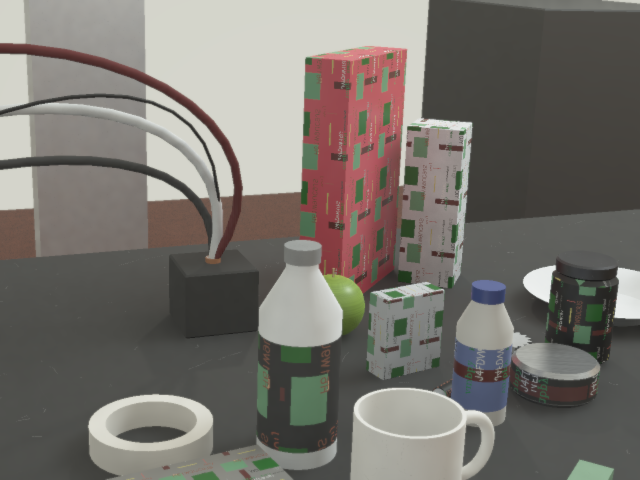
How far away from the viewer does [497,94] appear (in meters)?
2.512

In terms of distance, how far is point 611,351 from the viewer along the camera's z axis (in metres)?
1.066

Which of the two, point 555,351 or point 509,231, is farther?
point 509,231

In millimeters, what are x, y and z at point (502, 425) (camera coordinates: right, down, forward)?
(166, 169, 886)

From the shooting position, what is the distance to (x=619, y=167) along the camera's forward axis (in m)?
2.513

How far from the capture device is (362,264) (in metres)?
1.200

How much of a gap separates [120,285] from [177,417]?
0.396m

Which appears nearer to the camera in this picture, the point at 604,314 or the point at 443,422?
the point at 443,422

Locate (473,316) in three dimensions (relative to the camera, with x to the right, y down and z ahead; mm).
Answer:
(136, 68, 864)

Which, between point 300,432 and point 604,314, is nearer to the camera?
point 300,432

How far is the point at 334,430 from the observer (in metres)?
0.809

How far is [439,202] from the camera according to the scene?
122.4 centimetres

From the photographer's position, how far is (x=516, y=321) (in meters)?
1.144

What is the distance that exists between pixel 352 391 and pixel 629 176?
1.796 m

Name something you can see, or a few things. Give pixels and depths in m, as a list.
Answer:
- box [353, 159]: 1.120 m
- jar [583, 302]: 0.994 m

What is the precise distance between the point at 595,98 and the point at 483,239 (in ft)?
3.615

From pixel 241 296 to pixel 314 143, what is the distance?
7.67 inches

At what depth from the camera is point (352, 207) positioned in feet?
3.739
